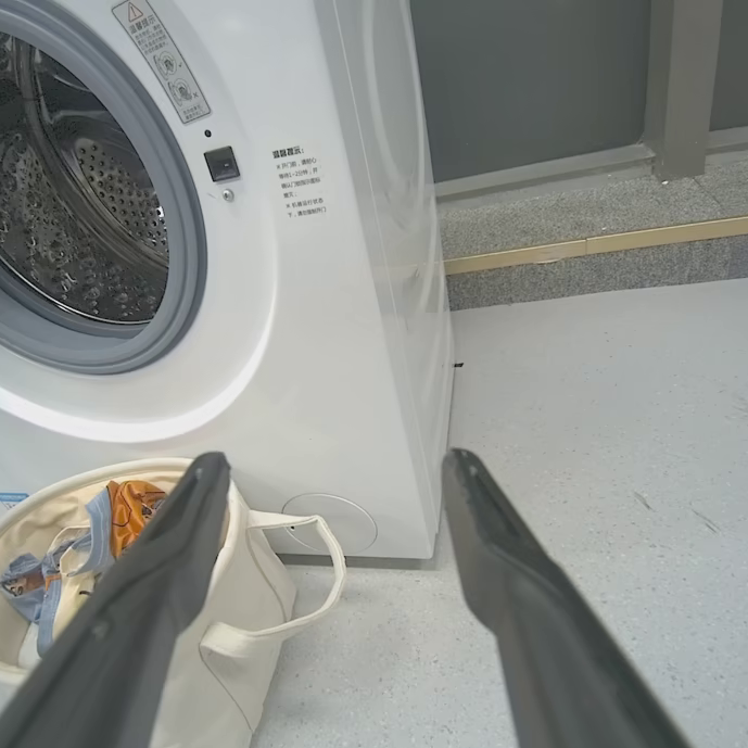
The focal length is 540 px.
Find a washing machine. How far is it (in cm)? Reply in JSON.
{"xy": [177, 305], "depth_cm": 48.8}
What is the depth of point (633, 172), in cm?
112.4
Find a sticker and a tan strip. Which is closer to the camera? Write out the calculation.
Sticker: pixel (298, 164), depth ≈ 37.3 cm
Tan strip: pixel (572, 248), depth ≈ 98.8 cm
Comparison: 37.3 < 98.8
Answer: sticker
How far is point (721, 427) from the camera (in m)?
0.689
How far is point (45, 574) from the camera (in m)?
0.548
